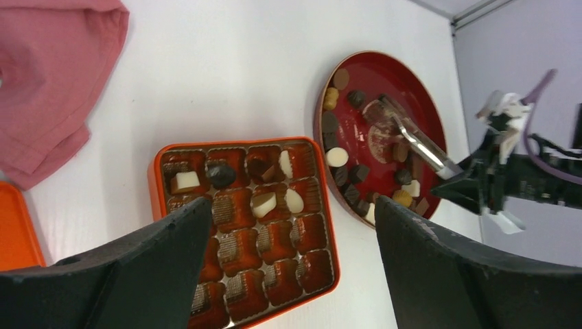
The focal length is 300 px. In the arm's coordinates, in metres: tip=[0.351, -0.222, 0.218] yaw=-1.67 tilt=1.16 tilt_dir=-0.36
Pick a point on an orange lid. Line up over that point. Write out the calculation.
Orange lid: at (20, 255)
Spot straight below the gripper: (194, 216)
Gap right in the image ≈ -0.137 m
Gap up in the image ≈ -0.034 m
Image right, in the arm's axes = (cos(yaw), sin(yaw)) = (cos(-1.67), sin(-1.67)) = (-0.099, -0.995)
Image up, in the arm's axes = (-sin(yaw), cos(yaw)) = (0.995, -0.099)
Move = gap right * image right + gap up * image up = -0.137 * (-0.099, -0.995) + (-0.034) * (0.995, -0.099) = (-0.020, 0.140) m
Goal = tip + move = (0.351, -0.222) + (-0.020, 0.140) = (0.331, -0.082) m
Distance to move = sqrt((-0.020)^2 + 0.140^2) = 0.141 m
Lined up already (within 0.02 m)? 0.141 >= 0.02, so no
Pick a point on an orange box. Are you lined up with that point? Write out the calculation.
Orange box: at (251, 288)
Spot straight below the gripper: (194, 216)
Gap right in the image ≈ 0.057 m
Gap up in the image ≈ -0.075 m
Image right, in the arm's axes = (cos(yaw), sin(yaw)) = (cos(-1.67), sin(-1.67)) = (-0.099, -0.995)
Image up, in the arm's axes = (-sin(yaw), cos(yaw)) = (0.995, -0.099)
Move = gap right * image right + gap up * image up = 0.057 * (-0.099, -0.995) + (-0.075) * (0.995, -0.099) = (-0.080, -0.049) m
Goal = tip + move = (0.351, -0.222) + (-0.080, -0.049) = (0.271, -0.271) m
Distance to move = sqrt((-0.080)^2 + (-0.049)^2) = 0.094 m
Lined up (within 0.02 m)? 0.094 >= 0.02, so no
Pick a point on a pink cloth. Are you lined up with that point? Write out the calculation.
Pink cloth: at (61, 34)
Spot straight below the gripper: (194, 216)
Gap right in the image ≈ -0.128 m
Gap up in the image ≈ 0.145 m
Image right, in the arm's axes = (cos(yaw), sin(yaw)) = (cos(-1.67), sin(-1.67)) = (-0.099, -0.995)
Image up, in the arm's axes = (-sin(yaw), cos(yaw)) = (0.995, -0.099)
Move = gap right * image right + gap up * image up = -0.128 * (-0.099, -0.995) + 0.145 * (0.995, -0.099) = (0.157, 0.113) m
Goal = tip + move = (0.351, -0.222) + (0.157, 0.113) = (0.508, -0.109) m
Distance to move = sqrt(0.157^2 + 0.113^2) = 0.193 m
Lined up (within 0.02 m)? 0.193 >= 0.02, so no
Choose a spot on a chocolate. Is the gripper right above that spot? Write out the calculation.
Chocolate: at (360, 171)
Spot straight below the gripper: (194, 216)
Gap right in the image ≈ 0.224 m
Gap up in the image ≈ 0.068 m
Image right, in the arm's axes = (cos(yaw), sin(yaw)) = (cos(-1.67), sin(-1.67)) = (-0.099, -0.995)
Image up, in the arm's axes = (-sin(yaw), cos(yaw)) = (0.995, -0.099)
Move = gap right * image right + gap up * image up = 0.224 * (-0.099, -0.995) + 0.068 * (0.995, -0.099) = (0.045, -0.230) m
Goal = tip + move = (0.351, -0.222) + (0.045, -0.230) = (0.396, -0.452) m
Distance to move = sqrt(0.045^2 + (-0.230)^2) = 0.234 m
Lined up (within 0.02 m)? 0.234 >= 0.02, so no
